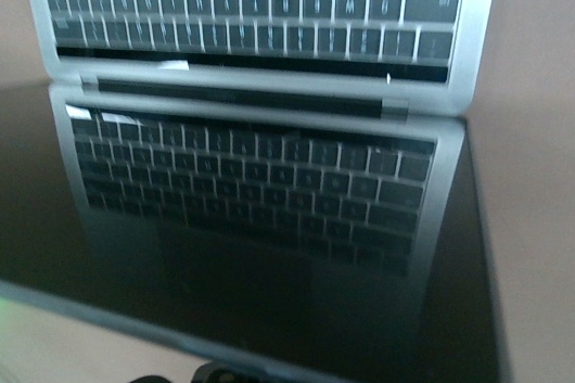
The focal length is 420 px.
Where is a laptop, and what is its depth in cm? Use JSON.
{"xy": [262, 90], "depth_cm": 26.2}
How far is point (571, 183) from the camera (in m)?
0.234
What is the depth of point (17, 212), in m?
0.197
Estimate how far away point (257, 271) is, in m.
0.175
